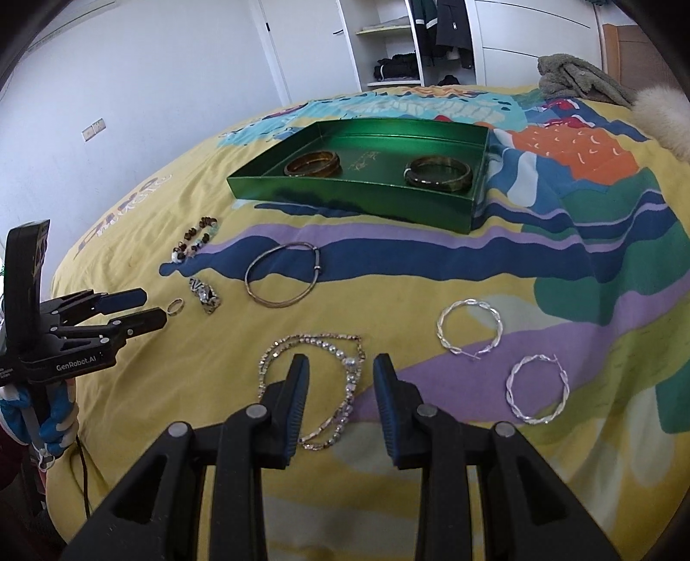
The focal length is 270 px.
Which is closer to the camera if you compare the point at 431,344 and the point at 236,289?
point at 431,344
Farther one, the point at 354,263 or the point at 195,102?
point at 195,102
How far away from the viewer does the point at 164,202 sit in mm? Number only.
441
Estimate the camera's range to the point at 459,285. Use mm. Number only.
161
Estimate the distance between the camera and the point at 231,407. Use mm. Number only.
139
